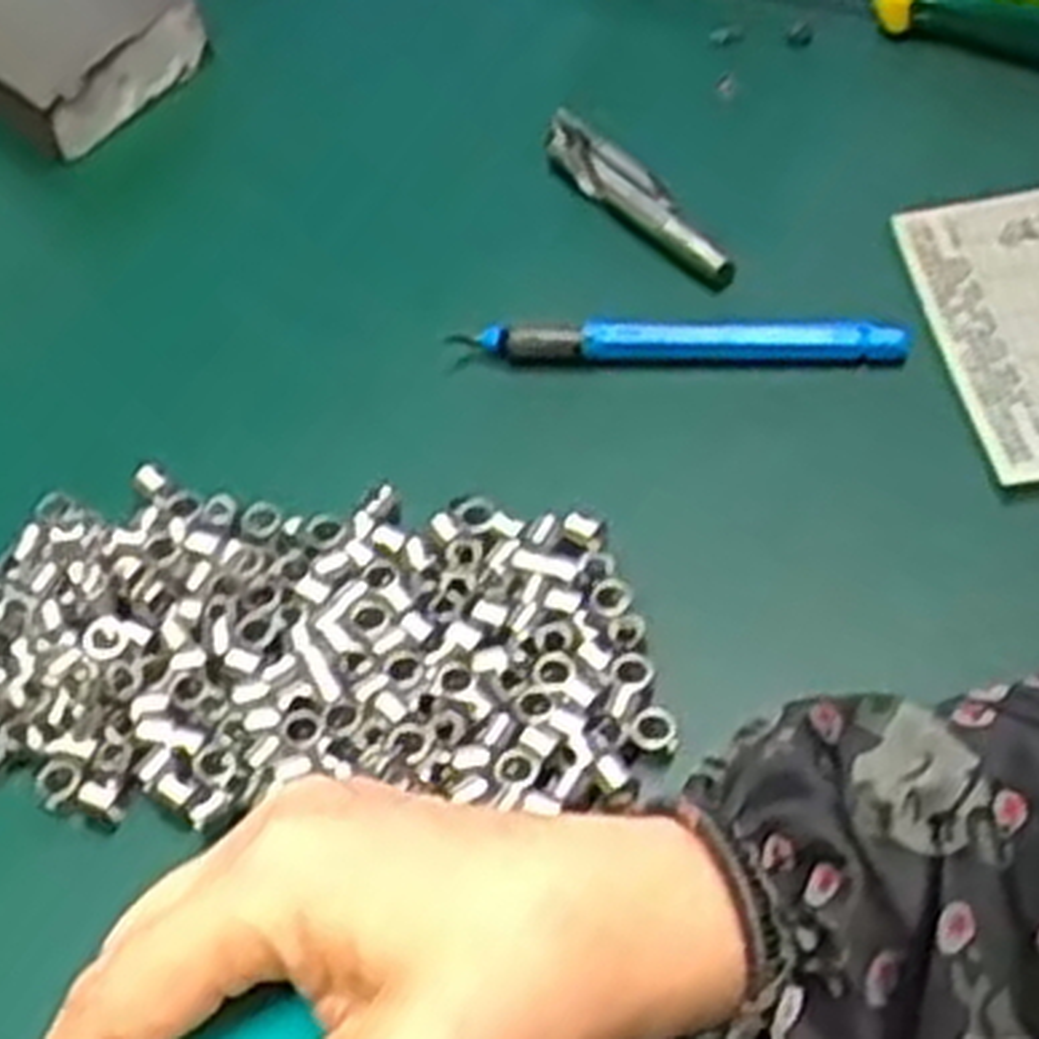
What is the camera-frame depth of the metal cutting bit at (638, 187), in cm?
50.7
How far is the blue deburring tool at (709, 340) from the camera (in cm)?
46.9
